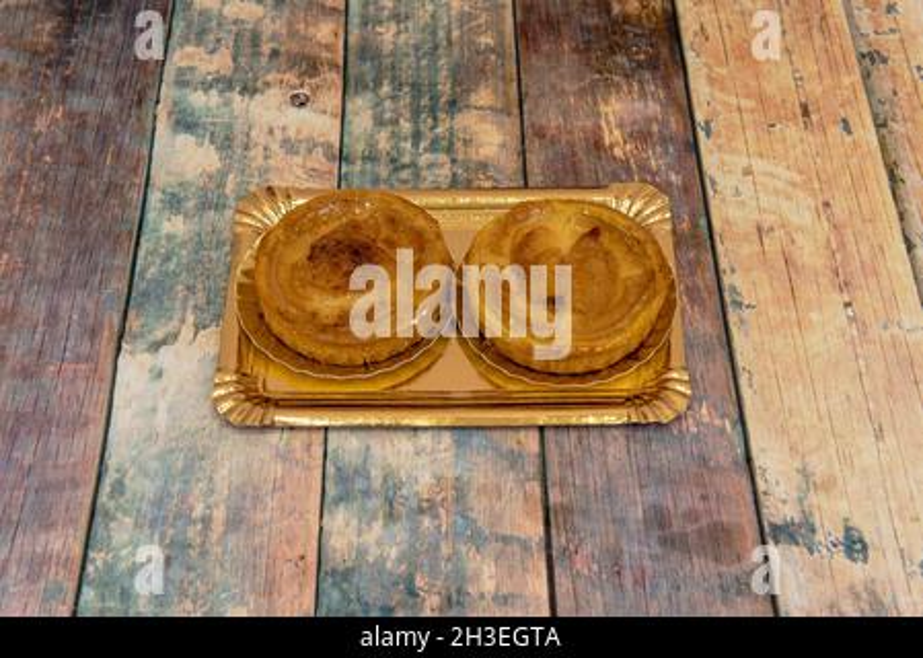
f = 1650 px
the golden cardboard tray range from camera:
79 cm.
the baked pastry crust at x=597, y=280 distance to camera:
79 cm.
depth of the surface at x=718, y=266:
85 cm.
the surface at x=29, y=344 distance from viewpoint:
82 cm.
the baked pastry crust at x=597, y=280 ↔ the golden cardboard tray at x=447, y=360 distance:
8 cm.
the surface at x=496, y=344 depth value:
78 cm.
